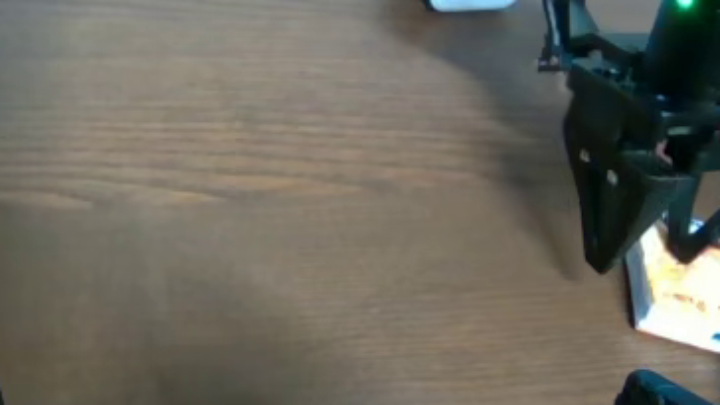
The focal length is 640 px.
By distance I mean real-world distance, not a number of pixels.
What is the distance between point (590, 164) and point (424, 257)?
0.105 meters

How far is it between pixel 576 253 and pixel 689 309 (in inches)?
2.62

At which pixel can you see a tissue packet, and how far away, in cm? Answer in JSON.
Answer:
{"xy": [699, 297], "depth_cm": 34.7}

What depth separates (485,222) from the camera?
39.4 cm

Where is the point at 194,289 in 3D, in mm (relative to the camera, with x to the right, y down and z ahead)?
(-86, 45, 327)

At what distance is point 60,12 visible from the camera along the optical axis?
1.510ft

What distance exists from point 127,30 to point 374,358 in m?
0.304

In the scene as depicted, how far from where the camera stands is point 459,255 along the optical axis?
37.3 cm

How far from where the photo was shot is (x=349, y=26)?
50.5 cm

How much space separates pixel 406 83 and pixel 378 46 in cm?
4.6

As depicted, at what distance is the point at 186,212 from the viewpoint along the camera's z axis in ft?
1.177

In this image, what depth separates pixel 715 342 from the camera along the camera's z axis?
13.75 inches

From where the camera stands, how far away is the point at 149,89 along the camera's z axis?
1.376ft

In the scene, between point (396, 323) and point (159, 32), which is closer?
point (396, 323)

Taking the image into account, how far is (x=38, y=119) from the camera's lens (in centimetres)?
38.5

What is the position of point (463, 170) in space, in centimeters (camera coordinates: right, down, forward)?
(6.5, -2.1, 41.9)

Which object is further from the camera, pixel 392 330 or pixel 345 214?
pixel 345 214

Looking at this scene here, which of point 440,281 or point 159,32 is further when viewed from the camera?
point 159,32
